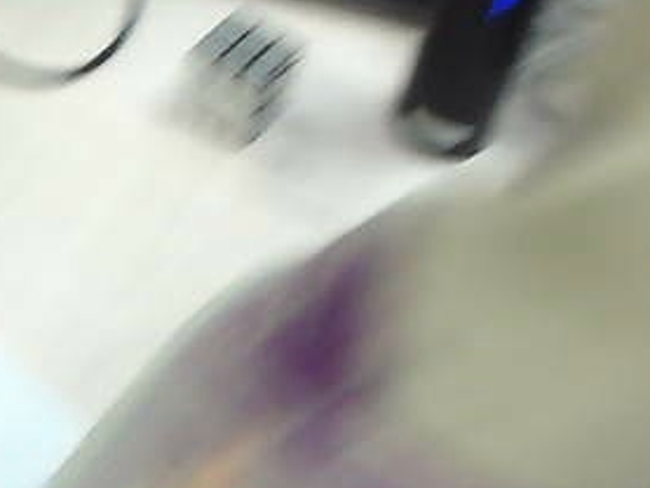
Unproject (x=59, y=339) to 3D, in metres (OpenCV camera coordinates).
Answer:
(-0.159, 0.057, 0.632)

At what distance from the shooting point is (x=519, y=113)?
0.786m

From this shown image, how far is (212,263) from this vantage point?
0.684 m

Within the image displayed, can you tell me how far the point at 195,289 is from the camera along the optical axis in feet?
2.200

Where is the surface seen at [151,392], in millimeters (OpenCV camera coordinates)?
(-100, 85, 611)

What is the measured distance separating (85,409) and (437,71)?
1.070 feet

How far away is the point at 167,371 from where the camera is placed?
62.1 cm

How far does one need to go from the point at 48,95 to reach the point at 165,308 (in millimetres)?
201

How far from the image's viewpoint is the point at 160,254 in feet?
2.239

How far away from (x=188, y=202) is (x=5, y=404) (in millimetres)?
187

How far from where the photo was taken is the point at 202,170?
2.402 ft

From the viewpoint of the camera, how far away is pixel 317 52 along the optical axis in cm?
82.4

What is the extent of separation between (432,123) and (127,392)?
0.968ft

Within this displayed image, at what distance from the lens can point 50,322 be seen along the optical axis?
63.8 centimetres

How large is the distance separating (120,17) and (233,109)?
14.9 centimetres

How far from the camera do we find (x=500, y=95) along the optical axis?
0.740 meters

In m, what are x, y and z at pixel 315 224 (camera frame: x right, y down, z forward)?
(-0.006, -0.013, 0.719)

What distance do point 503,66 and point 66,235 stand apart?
0.310 metres
